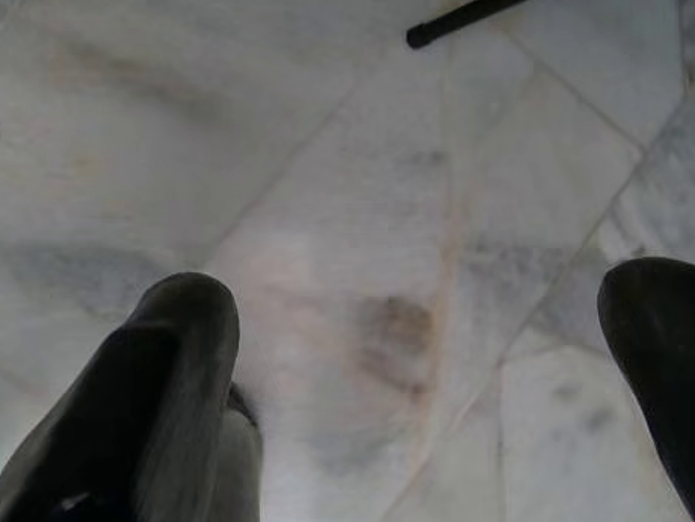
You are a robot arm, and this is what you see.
Distance from camera to the pale marble floor near (308, 136): does it exceed 340 mm? -> Yep.
depth from camera for the spot at pixel (543, 68)
Answer in a sentence. -> It's roughly 721 mm from the lens.
Please compute the straight-line distance between the pale marble floor near (308, 136) and the spot at pixel (200, 96). Answer in a sentence. -> It's about 122 mm.
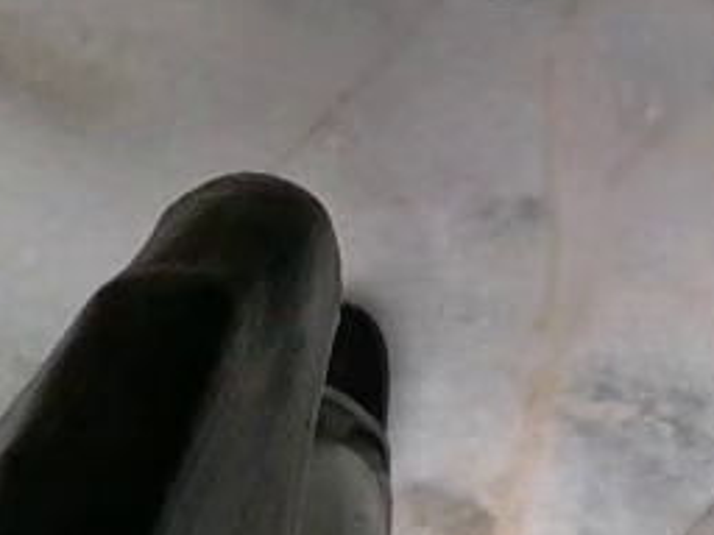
Distance from camera to the spot at pixel (244, 268): does it exceed 170 mm? -> Nope.
depth from camera for the spot at pixel (478, 6)
Answer in a sentence. -> It's roughly 633 mm from the lens.
Please compute the straight-line distance between the spot at pixel (68, 232) and the spot at pixel (433, 227). Answer in a sentence. -> It's about 199 mm.
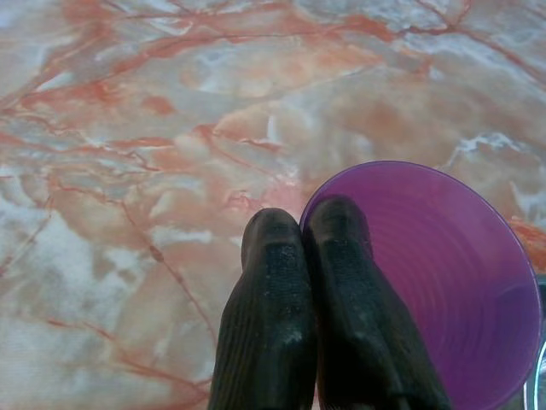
Distance from camera to the purple plastic cup near (435, 283): does it exceed 85 mm? -> Yep.
depth from camera for the spot at pixel (490, 309)
Answer in a sentence. -> It's roughly 113 mm from the lens.
Please compute the straight-line distance between the purple plastic cup near (435, 283) and the spot at pixel (307, 219). Answer in a sentence. -> It's about 62 mm.
